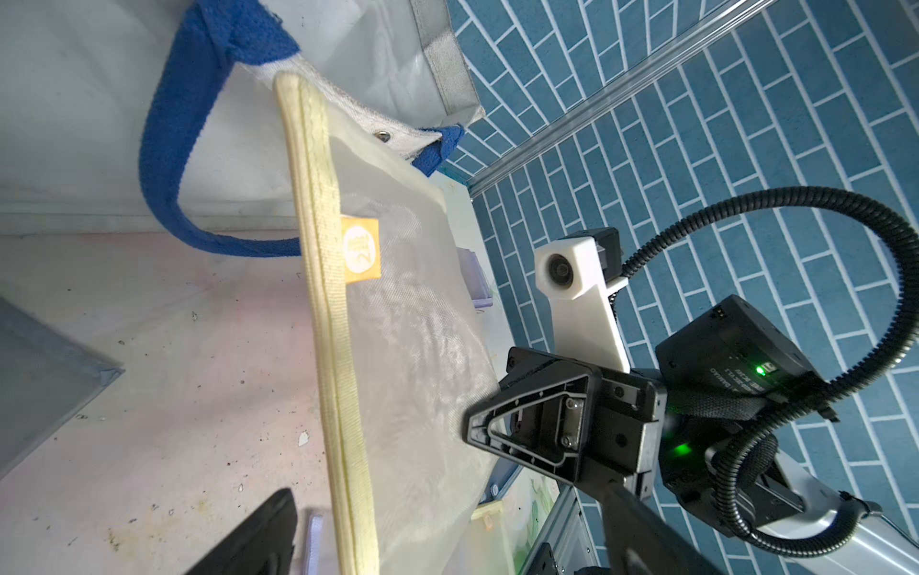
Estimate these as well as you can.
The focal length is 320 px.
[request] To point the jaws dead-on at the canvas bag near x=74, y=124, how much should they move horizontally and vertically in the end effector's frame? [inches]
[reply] Move 6.9 in left and 3.6 in up.
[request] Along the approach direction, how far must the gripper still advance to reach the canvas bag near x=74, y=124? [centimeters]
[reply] Around 10.7 cm forward.
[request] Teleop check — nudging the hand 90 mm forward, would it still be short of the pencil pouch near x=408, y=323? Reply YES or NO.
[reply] NO
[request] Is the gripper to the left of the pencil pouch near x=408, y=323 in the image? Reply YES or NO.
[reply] NO
